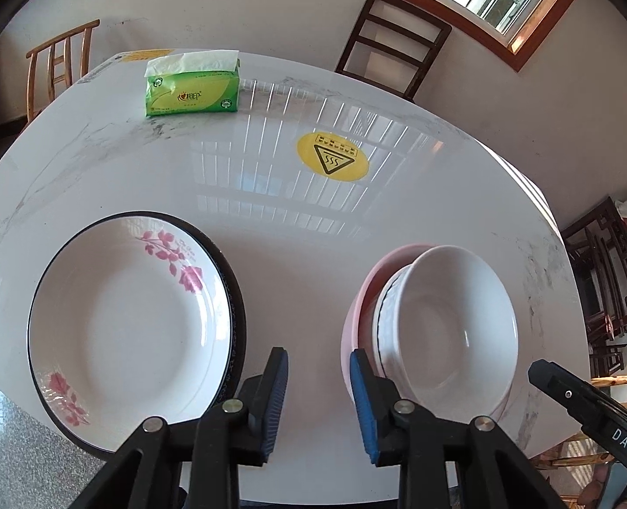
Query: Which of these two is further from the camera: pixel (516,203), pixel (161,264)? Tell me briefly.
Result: Farther: pixel (516,203)
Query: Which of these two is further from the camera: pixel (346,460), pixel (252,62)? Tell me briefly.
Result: Farther: pixel (252,62)
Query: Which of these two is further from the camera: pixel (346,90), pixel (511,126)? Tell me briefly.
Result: Farther: pixel (511,126)
